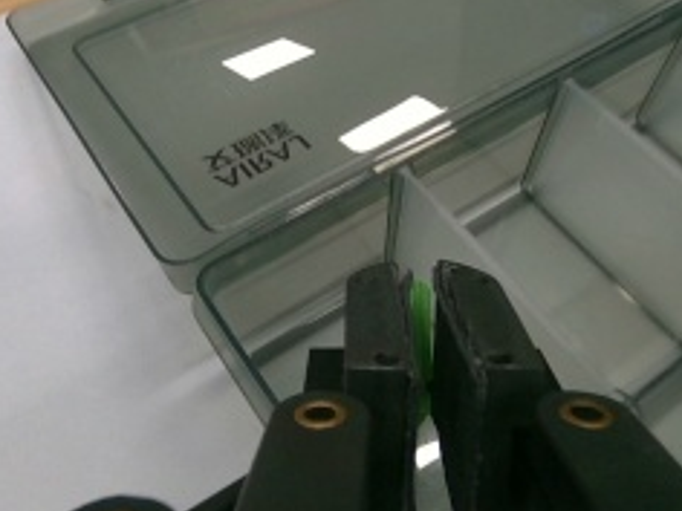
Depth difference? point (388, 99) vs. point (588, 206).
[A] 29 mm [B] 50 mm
[A]
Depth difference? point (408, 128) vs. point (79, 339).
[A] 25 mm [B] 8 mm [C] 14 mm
[A]
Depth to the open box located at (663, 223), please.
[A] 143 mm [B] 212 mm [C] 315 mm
[A]
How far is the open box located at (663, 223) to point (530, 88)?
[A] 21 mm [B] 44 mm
[B]
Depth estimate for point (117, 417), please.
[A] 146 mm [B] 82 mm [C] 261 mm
[A]
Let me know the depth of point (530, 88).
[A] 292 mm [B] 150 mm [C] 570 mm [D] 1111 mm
[B]
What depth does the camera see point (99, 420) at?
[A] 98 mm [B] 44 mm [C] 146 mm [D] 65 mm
[C]
